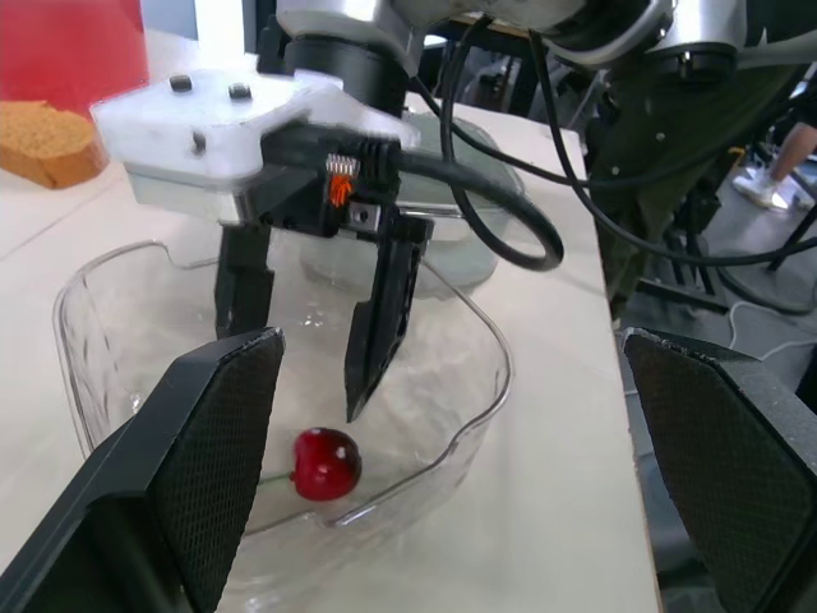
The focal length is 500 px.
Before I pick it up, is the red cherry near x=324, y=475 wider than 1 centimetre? yes
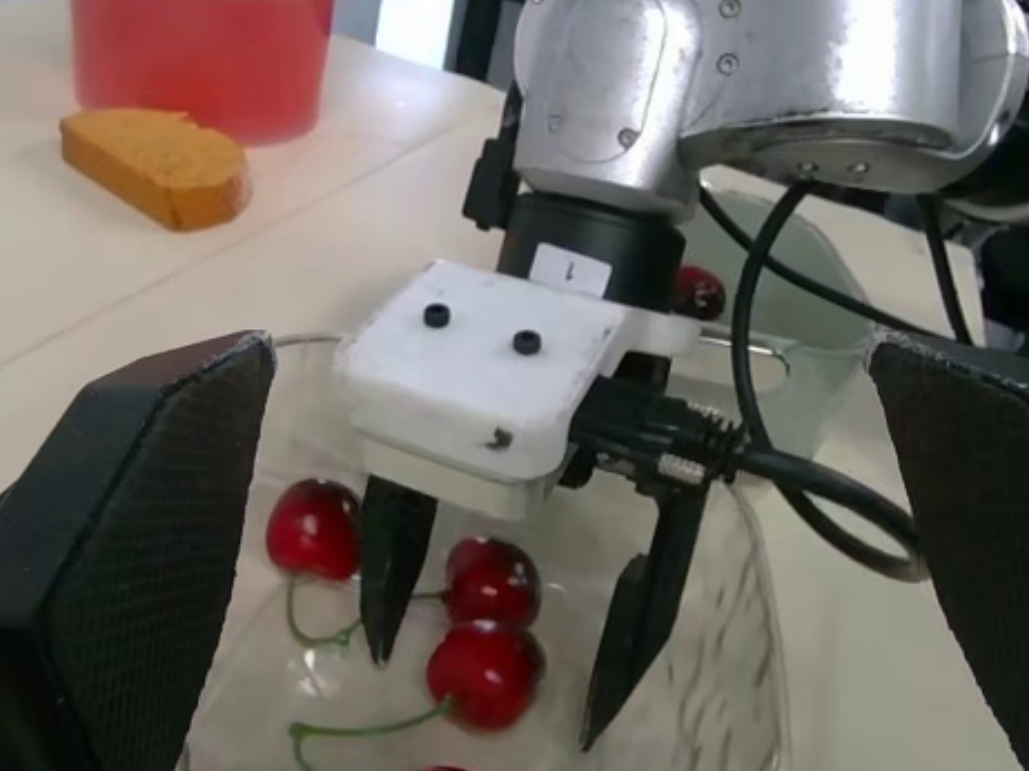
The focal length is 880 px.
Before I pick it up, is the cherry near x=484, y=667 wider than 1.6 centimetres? yes
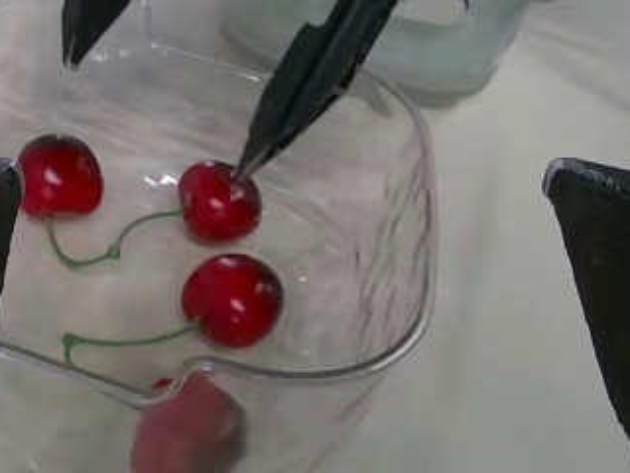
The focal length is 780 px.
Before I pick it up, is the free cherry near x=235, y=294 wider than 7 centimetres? no
